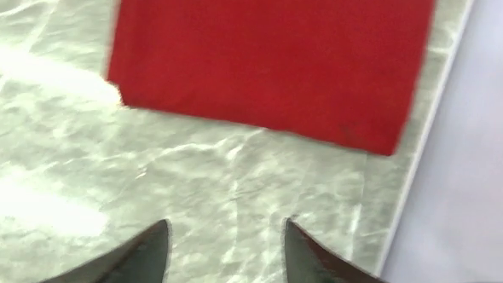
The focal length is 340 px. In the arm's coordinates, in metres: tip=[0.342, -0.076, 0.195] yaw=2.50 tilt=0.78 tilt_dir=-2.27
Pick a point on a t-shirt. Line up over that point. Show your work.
T-shirt: pixel (274, 55)
Spot straight below the gripper: (222, 187)
Offset right in the image ≈ 0.046 m
Offset up in the image ≈ 0.122 m
Image right, in the arm's axes = (cos(yaw), sin(yaw)) = (cos(2.50), sin(2.50)) = (-0.801, 0.598)
Image up, in the arm's axes = (-sin(yaw), cos(yaw)) = (-0.598, -0.801)
Move = offset right * image right + offset up * image up = 0.046 * (-0.801, 0.598) + 0.122 * (-0.598, -0.801) = (-0.110, -0.070) m
New position = tip + move = (0.342, -0.076) + (-0.110, -0.070) = (0.232, -0.146) m
Distance to move = sqrt((-0.110)^2 + (-0.070)^2) = 0.130 m
Lined up already (within 0.02 m)? 0.130 >= 0.02, so no
